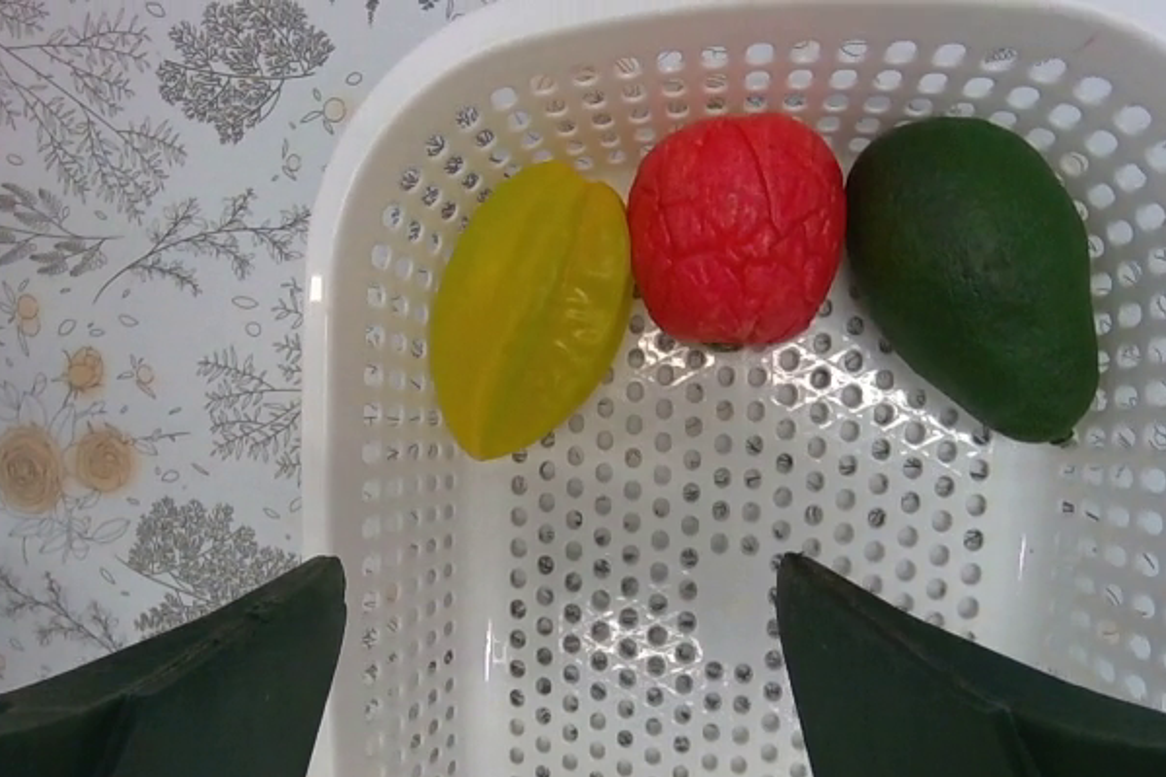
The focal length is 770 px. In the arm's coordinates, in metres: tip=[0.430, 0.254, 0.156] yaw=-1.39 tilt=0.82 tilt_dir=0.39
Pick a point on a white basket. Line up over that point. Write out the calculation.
White basket: at (563, 750)
Where the gripper would land: (641, 500)
Gap right in the image ~ -0.029 m
Gap up in the image ~ -0.097 m
Image right, in the arm's axes = (cos(yaw), sin(yaw)) = (cos(-1.39), sin(-1.39)) = (0.180, -0.984)
Image up, in the arm's axes = (-sin(yaw), cos(yaw)) = (0.984, 0.180)
Move = gap right * image right + gap up * image up = -0.029 * (0.180, -0.984) + (-0.097) * (0.984, 0.180) = (-0.101, 0.011) m
Target = tip + move = (0.430, 0.254) + (-0.101, 0.011) = (0.329, 0.265) m
Length of the move = sqrt((-0.101)**2 + 0.011**2) = 0.102 m
Already lined up (within 0.02 m)? 0.102 >= 0.02, so no
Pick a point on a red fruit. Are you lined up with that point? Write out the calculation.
Red fruit: at (736, 195)
Where the gripper would land: (641, 500)
Gap right in the image ~ 0.033 m
Gap up in the image ~ 0.090 m
Image right, in the arm's axes = (cos(yaw), sin(yaw)) = (cos(-1.39), sin(-1.39)) = (0.180, -0.984)
Image up, in the arm's axes = (-sin(yaw), cos(yaw)) = (0.984, 0.180)
Move = gap right * image right + gap up * image up = 0.033 * (0.180, -0.984) + 0.090 * (0.984, 0.180) = (0.095, -0.016) m
Target = tip + move = (0.430, 0.254) + (0.095, -0.016) = (0.525, 0.238) m
Length of the move = sqrt(0.095**2 + (-0.016)**2) = 0.096 m
Lined up (within 0.02 m)? 0.096 >= 0.02, so no
